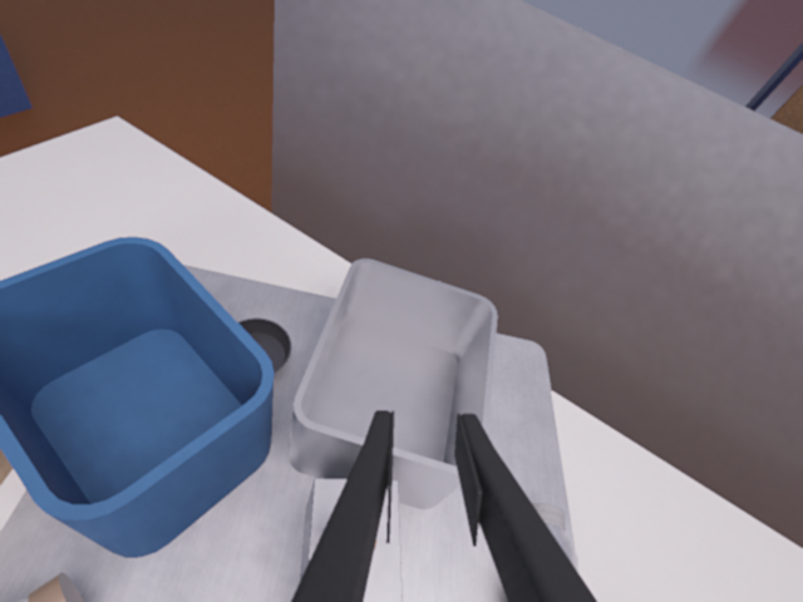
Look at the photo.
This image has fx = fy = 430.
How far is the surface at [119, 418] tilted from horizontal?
0°.
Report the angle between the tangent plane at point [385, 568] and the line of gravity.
90°.
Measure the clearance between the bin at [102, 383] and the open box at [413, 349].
13 millimetres.
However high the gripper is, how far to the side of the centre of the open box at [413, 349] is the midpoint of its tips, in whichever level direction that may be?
112 millimetres.
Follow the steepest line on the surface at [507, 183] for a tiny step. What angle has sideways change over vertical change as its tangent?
0°.
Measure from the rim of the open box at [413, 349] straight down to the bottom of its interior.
81 millimetres.
